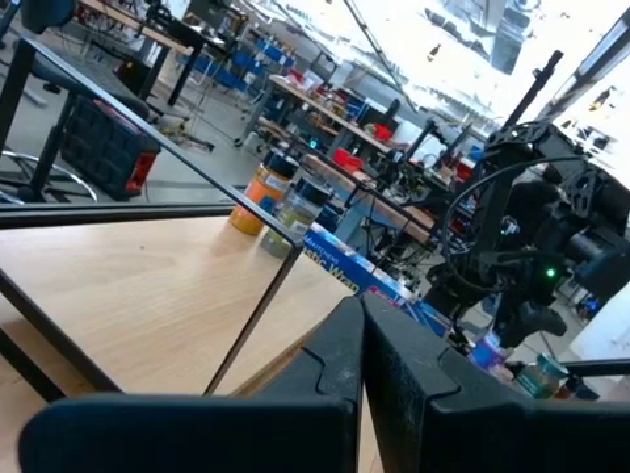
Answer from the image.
(1) What's the depth to the spot at pixel (344, 377), in metres? Number only.
Solution: 0.06
(2) Give an estimate of the distance between the spot at pixel (344, 377) and the spot at pixel (235, 38). Use metres. Number only.
Solution: 4.45
(3) Order the spot at pixel (444, 364) and the spot at pixel (391, 70) by distance to the camera: which is closest?
Solution: spot at pixel (444, 364)
(4) What's farther from the viewpoint: the spot at pixel (235, 38) or the spot at pixel (523, 29)?
Solution: spot at pixel (235, 38)
(5) Determine the additional camera distance of the spot at pixel (334, 88) over the spot at pixel (511, 47). Use metres. Number only.
Solution: 0.55
